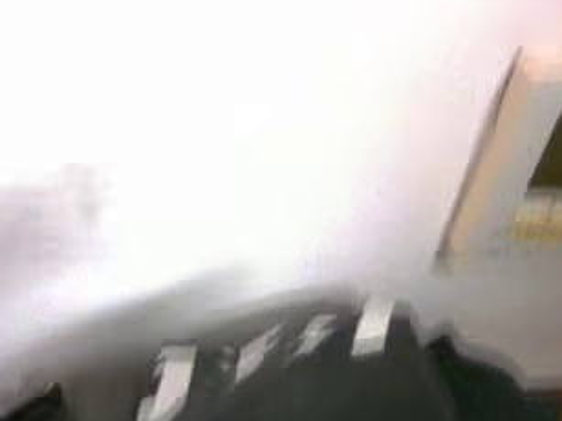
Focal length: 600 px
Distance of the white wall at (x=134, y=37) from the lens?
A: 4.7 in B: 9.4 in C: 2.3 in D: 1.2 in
B

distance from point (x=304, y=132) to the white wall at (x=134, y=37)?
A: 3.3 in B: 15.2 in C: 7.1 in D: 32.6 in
A

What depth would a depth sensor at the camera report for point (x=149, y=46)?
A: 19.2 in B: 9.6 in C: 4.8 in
B

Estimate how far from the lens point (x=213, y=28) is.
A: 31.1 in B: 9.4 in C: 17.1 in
B

